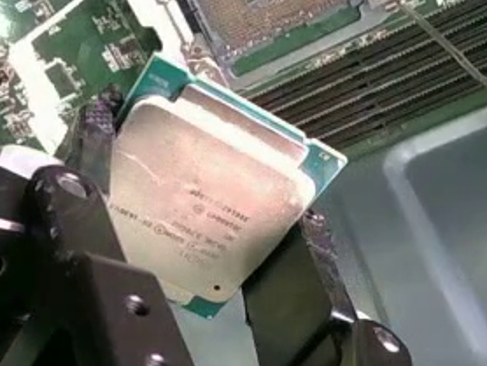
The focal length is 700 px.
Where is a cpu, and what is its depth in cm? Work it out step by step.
Position in the image: (205, 216)
Opposite edges: (112, 142), (279, 241)
Apparent size = √((279 − 112)² + (241 − 142)²) = 194 px
Real size ≈ 4.2 cm
Distance = focal length × real size / apparent size = 700 × 4.2 / 194 = 15.2 cm
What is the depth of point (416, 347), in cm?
21.3
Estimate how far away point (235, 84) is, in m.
0.28
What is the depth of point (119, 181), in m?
0.14
